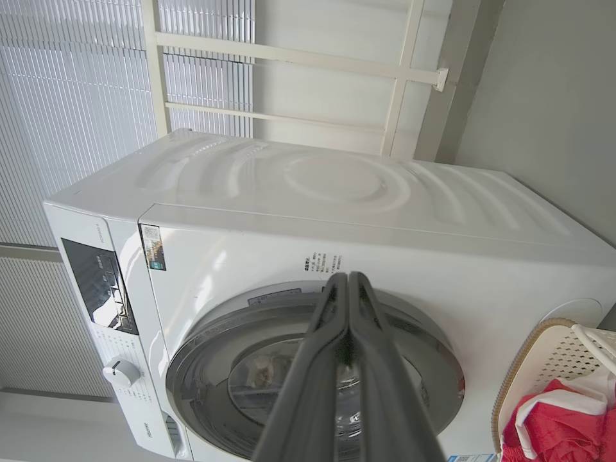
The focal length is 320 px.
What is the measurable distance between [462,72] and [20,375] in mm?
2813

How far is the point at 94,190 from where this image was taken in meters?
0.453

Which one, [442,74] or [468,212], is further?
[442,74]

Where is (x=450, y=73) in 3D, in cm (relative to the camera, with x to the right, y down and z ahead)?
(46.3, -51.6, 97.6)

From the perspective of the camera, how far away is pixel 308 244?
0.399m

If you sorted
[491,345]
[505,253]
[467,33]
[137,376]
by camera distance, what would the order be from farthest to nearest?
1. [467,33]
2. [137,376]
3. [491,345]
4. [505,253]

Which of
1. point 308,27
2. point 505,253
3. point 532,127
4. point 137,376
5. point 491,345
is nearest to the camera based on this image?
point 505,253

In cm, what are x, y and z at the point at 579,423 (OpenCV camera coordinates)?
(34.7, 24.8, 36.0)

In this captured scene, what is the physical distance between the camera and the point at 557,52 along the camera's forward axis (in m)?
0.587

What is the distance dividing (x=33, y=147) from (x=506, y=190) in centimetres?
172.2

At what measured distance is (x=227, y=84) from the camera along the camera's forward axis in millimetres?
1170

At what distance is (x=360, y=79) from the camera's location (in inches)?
43.80

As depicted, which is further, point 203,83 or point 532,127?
point 203,83

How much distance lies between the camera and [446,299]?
0.428 metres

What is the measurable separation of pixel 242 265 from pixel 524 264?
0.376 metres

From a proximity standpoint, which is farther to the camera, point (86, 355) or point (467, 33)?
point (86, 355)

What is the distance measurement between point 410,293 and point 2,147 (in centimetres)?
173.5

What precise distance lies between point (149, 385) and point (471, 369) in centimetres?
55.1

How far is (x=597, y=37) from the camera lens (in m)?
0.486

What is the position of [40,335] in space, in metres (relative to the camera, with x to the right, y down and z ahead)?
(-1.466, 0.572, 1.811)

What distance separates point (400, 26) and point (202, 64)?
70.5 cm

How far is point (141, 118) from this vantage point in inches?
49.74

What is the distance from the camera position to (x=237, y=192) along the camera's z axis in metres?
0.486
